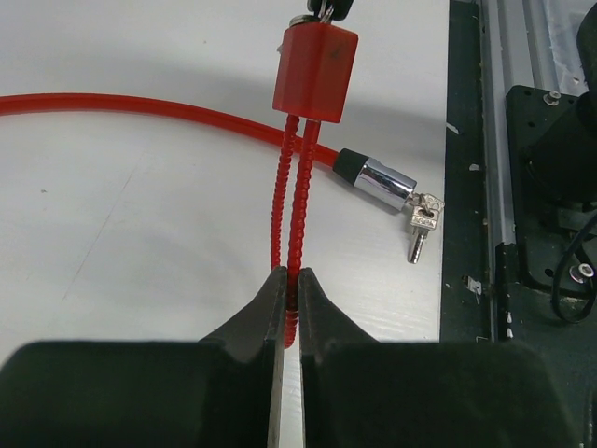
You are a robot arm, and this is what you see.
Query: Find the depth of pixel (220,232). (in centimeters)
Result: About 25.6 cm.
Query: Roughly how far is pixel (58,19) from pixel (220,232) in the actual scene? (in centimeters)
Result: ~30.0 cm
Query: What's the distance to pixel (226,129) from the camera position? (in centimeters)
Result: Approximately 29.9 cm.
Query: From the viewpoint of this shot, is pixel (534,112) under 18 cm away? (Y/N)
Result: N
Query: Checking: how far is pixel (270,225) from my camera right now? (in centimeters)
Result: About 26.1 cm from the camera.
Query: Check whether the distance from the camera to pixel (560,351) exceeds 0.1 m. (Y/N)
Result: Y
